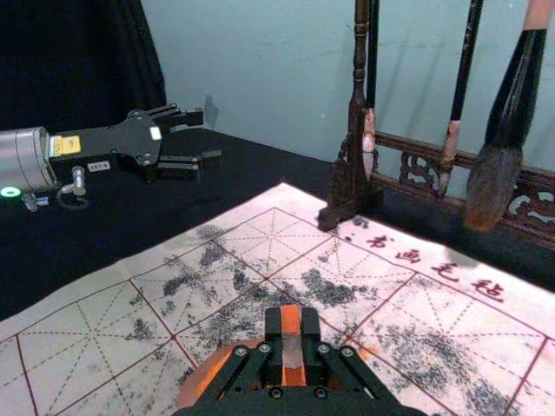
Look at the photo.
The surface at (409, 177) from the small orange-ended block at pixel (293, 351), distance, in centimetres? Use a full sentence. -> Between the surface at (409, 177) and the small orange-ended block at pixel (293, 351), the distance is 25.2 cm.
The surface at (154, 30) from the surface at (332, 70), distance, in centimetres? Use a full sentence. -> Between the surface at (154, 30) and the surface at (332, 70), the distance is 54.0 cm.
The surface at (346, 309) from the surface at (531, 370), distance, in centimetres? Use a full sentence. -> Between the surface at (346, 309) and the surface at (531, 370), the distance is 12.7 cm.
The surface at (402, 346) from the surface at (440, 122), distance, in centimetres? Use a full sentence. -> Between the surface at (402, 346) and the surface at (440, 122), the distance is 28.2 cm.
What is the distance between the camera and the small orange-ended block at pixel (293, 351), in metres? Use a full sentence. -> The small orange-ended block at pixel (293, 351) is at a depth of 0.142 m.
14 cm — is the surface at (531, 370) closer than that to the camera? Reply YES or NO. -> NO
